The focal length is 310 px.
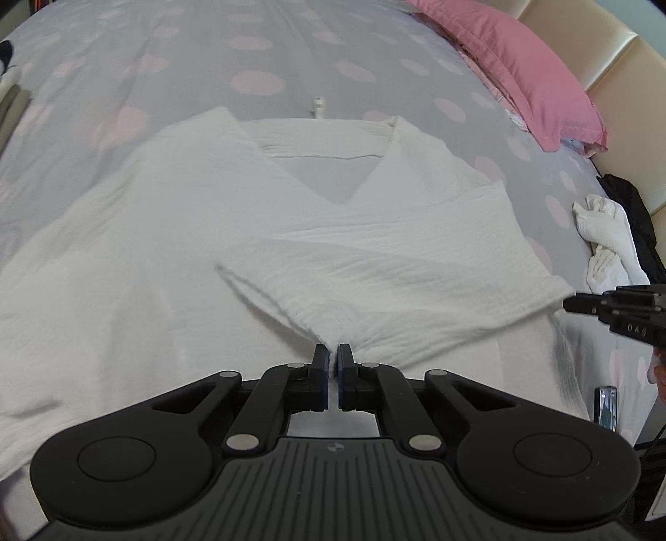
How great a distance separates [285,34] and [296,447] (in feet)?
2.04

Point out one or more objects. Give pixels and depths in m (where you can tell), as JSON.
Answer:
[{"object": "phone", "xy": [607, 410]}, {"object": "cream headboard", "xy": [616, 71]}, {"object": "pink pillow", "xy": [520, 63], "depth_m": 0.577}, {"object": "white V-neck shirt", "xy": [167, 250], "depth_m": 0.214}, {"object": "black garment", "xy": [637, 217]}]

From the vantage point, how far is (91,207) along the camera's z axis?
0.672 feet

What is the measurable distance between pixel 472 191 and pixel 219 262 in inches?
12.61

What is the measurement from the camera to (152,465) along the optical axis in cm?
4.7

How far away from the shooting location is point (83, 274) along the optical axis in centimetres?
18.2

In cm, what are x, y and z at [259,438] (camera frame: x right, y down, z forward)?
(-1.6, 3.6, 6.2)

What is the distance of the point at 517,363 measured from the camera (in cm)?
27.0

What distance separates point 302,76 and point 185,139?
0.22 m

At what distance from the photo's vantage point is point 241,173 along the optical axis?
0.27 meters

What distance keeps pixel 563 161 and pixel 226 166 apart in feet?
2.58

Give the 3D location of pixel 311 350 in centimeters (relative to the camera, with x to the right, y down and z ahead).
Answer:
(-1.5, 5.1, 21.4)

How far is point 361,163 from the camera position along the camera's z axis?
32.1 cm

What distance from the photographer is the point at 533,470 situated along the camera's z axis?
44 mm

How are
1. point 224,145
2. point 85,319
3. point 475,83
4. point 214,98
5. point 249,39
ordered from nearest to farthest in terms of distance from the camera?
point 85,319
point 224,145
point 214,98
point 249,39
point 475,83

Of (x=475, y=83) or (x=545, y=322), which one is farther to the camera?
(x=475, y=83)

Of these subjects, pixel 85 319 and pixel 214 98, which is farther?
pixel 214 98

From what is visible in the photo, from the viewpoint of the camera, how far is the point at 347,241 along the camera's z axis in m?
0.26
